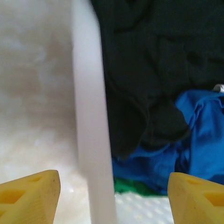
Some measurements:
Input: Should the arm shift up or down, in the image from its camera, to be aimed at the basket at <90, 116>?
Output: Go up to aim at the basket at <90, 116>.
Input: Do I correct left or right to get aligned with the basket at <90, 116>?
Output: Left, I think.
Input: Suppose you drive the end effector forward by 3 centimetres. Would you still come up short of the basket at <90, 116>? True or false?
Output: False
